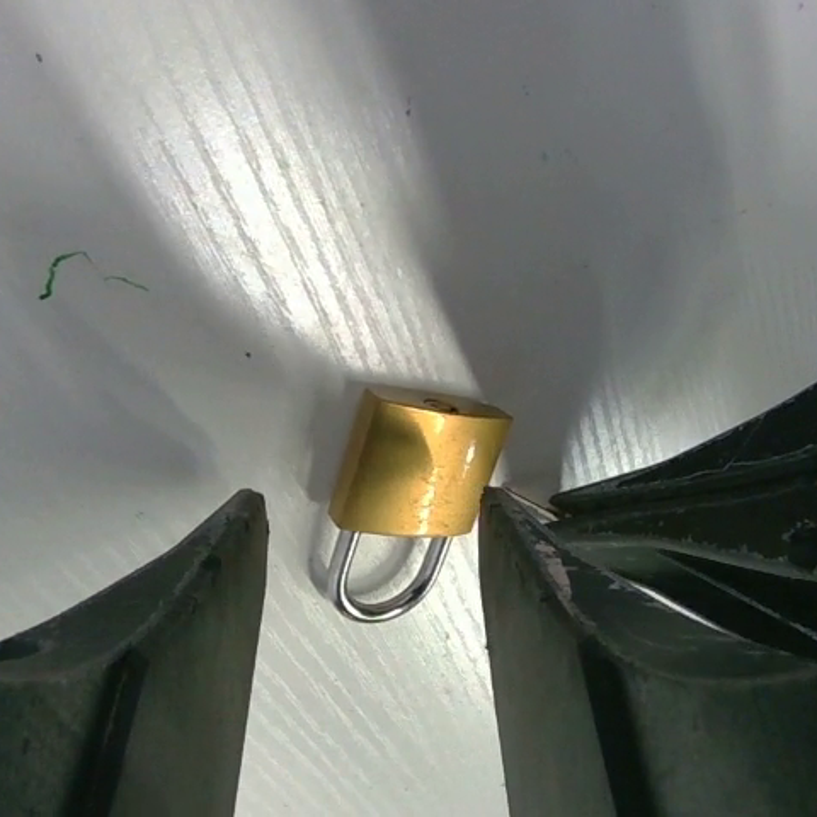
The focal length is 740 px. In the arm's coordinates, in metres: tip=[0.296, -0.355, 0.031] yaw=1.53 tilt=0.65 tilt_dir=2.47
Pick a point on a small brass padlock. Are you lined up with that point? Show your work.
Small brass padlock: at (426, 438)
Where the gripper would land if it went straight down: (345, 475)
Gap right in the image ≈ 0.017 m
Gap up in the image ≈ 0.009 m
Image right, in the arm's axes = (cos(yaw), sin(yaw)) = (cos(1.53), sin(1.53)) = (0.041, 0.999)
Image up, in the arm's axes = (-sin(yaw), cos(yaw)) = (-0.999, 0.041)
Move = gap right × image right + gap up × image up = 0.017 × (0.041, 0.999) + 0.009 × (-0.999, 0.041) = (-0.008, 0.017) m
Target = tip + move = (0.296, -0.355) + (-0.008, 0.017) = (0.288, -0.338) m
Length of the move = √((-0.008)² + 0.017²) = 0.019 m
Lined up (within 0.02 m)? 0.019 < 0.02, so yes
